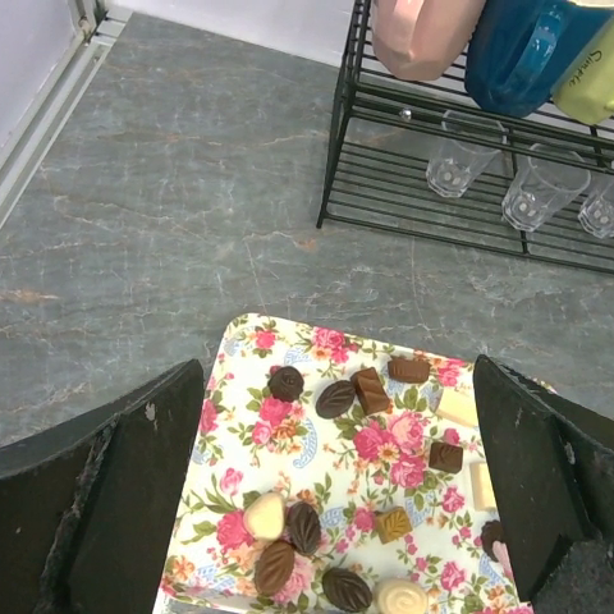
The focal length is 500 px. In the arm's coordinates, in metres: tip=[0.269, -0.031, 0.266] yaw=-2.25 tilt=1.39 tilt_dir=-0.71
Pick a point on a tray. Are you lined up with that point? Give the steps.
Tray: pixel (247, 422)
Spot straight below the gripper: (276, 496)
Gap right in the picture ≈ -0.025 m
Gap up in the picture ≈ 0.055 m
Picture right, in the arm's axes = (cos(yaw), sin(yaw)) = (cos(-2.25), sin(-2.25)) = (-0.628, -0.778)
Picture up, in the arm's axes = (-sin(yaw), cos(yaw)) = (0.778, -0.628)
Move = gap right × picture right + gap up × picture up = -0.025 × (-0.628, -0.778) + 0.055 × (0.778, -0.628) = (0.058, -0.015) m
Goal = tip + move = (0.269, -0.031) + (0.058, -0.015) = (0.327, -0.046) m
Distance to move = √(0.058² + (-0.015)²) = 0.060 m
Lined up (within 0.02 m)? 0.060 ≥ 0.02, so no
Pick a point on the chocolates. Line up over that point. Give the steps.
Chocolates: pixel (335, 398)
Spot straight below the gripper: (276, 496)
Gap right in the picture ≈ 0.042 m
Gap up in the picture ≈ 0.077 m
Picture right, in the arm's axes = (cos(yaw), sin(yaw)) = (cos(-2.25), sin(-2.25)) = (-0.628, -0.778)
Picture up, in the arm's axes = (-sin(yaw), cos(yaw)) = (0.778, -0.628)
Move = gap right × picture right + gap up × picture up = 0.042 × (-0.628, -0.778) + 0.077 × (0.778, -0.628) = (0.034, -0.081) m
Goal = tip + move = (0.269, -0.031) + (0.034, -0.081) = (0.303, -0.112) m
Distance to move = √(0.034² + (-0.081)²) = 0.088 m
Lined up before the move (within 0.02 m)? 0.088 ≥ 0.02, so no
